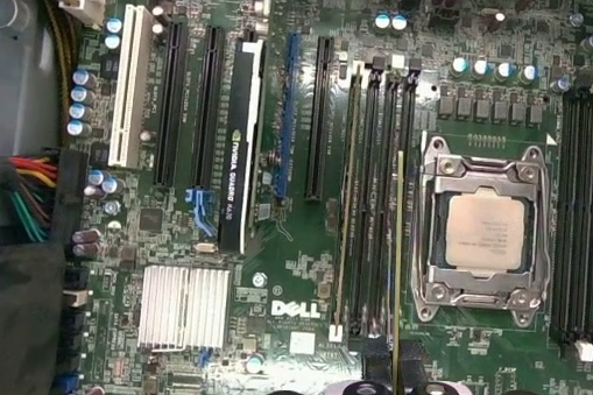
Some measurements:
Prompt: If the image is revealed gradually from the bottom up, which of the processor socket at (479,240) or the silver heatsink appears last?
a. the processor socket
b. the silver heatsink
Response: a

Prompt: From the camera's view, the space between the silver heatsink and the processor socket lies on which side of the silver heatsink, right or left?
a. left
b. right
Response: b

Prompt: To help someone find the processor socket, should I tell them to look left of the silver heatsink in the image?
a. no
b. yes
Response: a

